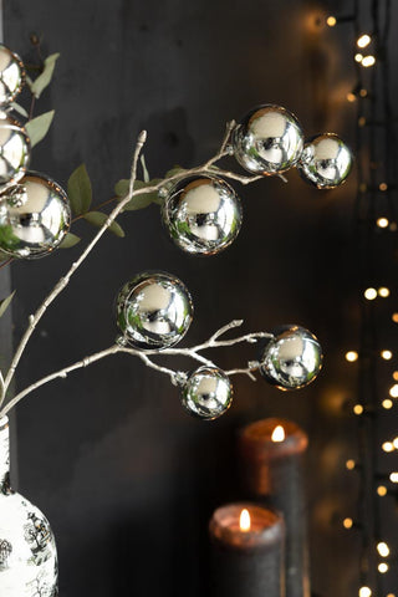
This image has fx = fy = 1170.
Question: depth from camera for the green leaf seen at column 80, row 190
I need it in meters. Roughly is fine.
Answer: 0.95 meters

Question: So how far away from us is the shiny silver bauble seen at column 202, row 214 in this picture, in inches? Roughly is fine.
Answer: 34 inches

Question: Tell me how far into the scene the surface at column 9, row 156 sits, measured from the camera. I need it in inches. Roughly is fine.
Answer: 30 inches

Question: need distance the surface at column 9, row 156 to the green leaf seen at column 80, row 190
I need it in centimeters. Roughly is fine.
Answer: 19 centimeters

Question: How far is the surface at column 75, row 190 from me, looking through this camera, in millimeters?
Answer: 950 millimeters

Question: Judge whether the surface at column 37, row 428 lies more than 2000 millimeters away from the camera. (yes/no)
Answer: No

